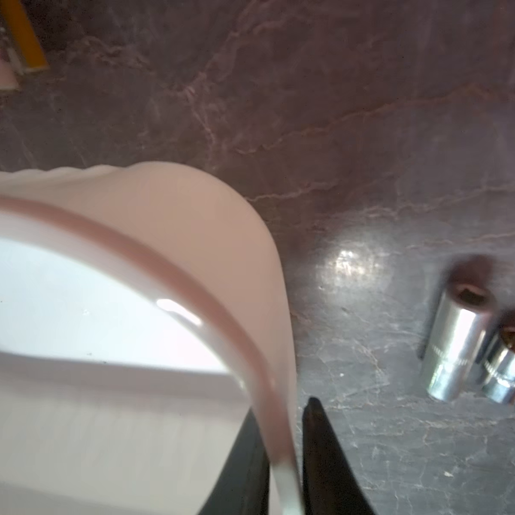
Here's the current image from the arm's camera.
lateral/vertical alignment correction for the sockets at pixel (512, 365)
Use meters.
right by 0.087 m / up by 0.003 m
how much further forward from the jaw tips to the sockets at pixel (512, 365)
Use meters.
approx. 0.019 m
